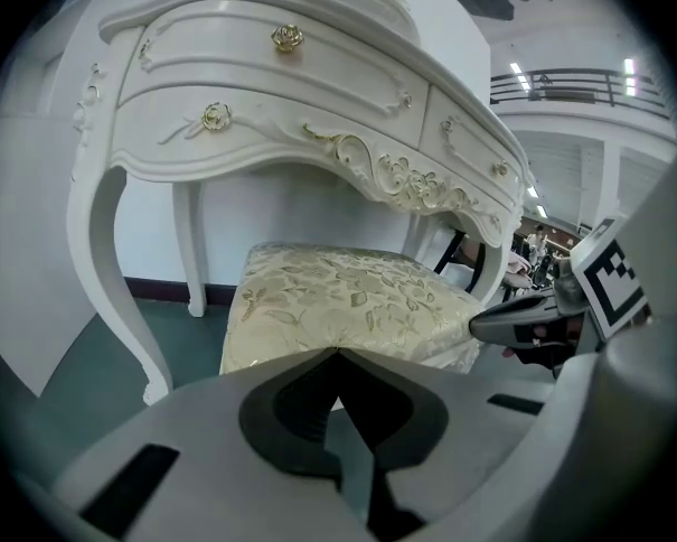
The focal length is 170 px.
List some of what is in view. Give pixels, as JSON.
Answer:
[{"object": "white dressing table", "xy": [316, 103]}, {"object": "dark green floor", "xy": [103, 367]}]

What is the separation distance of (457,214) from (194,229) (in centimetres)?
71.3

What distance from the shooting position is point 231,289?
2.164 ft

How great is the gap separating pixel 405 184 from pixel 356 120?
0.106 m

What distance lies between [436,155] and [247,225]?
0.604 meters

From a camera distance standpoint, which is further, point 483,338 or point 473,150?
point 473,150

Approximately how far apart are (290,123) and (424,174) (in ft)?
0.633

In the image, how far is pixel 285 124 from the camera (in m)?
0.132

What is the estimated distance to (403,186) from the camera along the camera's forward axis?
0.695 feet

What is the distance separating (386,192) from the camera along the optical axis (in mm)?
211

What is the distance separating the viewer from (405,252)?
0.836 metres

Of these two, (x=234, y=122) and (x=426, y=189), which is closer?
(x=234, y=122)

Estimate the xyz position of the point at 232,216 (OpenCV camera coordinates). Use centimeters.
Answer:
(-38.0, -19.3, 53.1)

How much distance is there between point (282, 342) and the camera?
0.112 m

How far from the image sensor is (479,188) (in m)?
0.256

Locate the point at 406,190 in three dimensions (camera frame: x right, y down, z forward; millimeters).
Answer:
(97, -113, 216)

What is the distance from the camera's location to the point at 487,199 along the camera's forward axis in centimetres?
26.8

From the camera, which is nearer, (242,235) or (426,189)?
(426,189)
